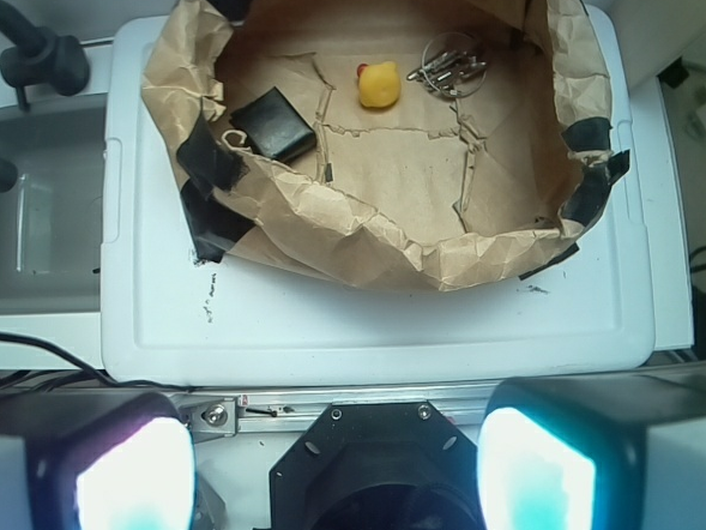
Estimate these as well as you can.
1. What's the distance from my viewpoint to the point at (333, 155)?
That's 31.2 centimeters.
2. What depth would a depth sensor at the camera report for the point at (415, 103)?
Looks like 32.3 centimeters.
3. How far do you reckon the point at (252, 42) is from the point at (333, 155)?
Roughly 11.9 centimeters.
4. Find the distance between the point at (148, 136) and the camera.
31.7 centimeters.
5. I'd like the distance from the camera to the point at (321, 152).
The camera is 31.2 centimeters from the point at (321, 152).
6. How far away from the viewer does the point at (252, 42) sit?
Depth: 31.9 centimeters.
7. What depth does the camera see the point at (451, 23) at?
32.3 centimeters from the camera.
